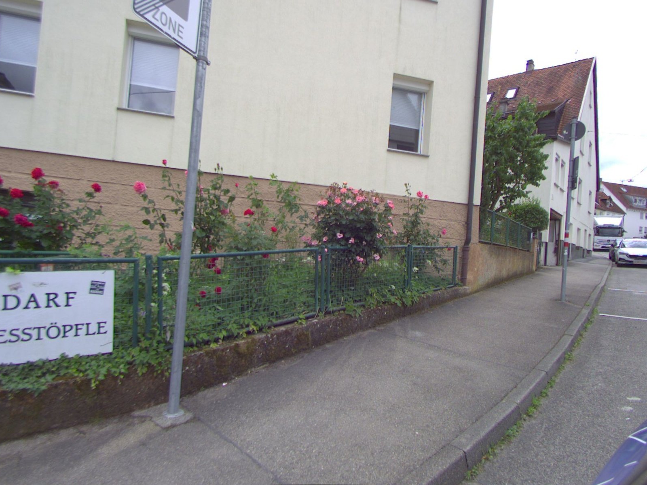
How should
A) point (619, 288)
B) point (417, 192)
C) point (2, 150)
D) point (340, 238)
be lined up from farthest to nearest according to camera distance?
point (619, 288) → point (417, 192) → point (2, 150) → point (340, 238)

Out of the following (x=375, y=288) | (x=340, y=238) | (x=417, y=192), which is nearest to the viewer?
(x=340, y=238)

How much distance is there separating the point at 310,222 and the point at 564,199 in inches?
776

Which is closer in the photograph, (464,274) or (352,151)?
(352,151)

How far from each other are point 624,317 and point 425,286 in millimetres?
3967

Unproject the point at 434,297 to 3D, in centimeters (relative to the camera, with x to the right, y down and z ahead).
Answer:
(186, 88, 673)

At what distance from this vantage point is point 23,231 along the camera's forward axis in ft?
14.1

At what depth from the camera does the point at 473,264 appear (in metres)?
8.28

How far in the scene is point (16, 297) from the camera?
2.69 m

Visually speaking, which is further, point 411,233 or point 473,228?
point 473,228

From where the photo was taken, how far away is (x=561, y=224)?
21.0m

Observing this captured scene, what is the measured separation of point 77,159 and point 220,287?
4357 mm

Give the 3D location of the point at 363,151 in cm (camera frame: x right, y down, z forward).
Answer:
(77, -168, 769)

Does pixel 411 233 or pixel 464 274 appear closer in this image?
pixel 411 233

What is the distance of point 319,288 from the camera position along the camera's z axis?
5247 millimetres

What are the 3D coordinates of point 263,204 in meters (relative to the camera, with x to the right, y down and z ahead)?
(-0.90, -0.55, 6.03)

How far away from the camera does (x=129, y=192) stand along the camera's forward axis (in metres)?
6.70

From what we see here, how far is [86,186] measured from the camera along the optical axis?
21.5ft

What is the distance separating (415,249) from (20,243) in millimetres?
5275

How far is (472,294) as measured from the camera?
7949 millimetres

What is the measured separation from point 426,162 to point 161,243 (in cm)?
540

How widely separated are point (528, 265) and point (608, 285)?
85.6 inches

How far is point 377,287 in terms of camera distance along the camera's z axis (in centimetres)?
563
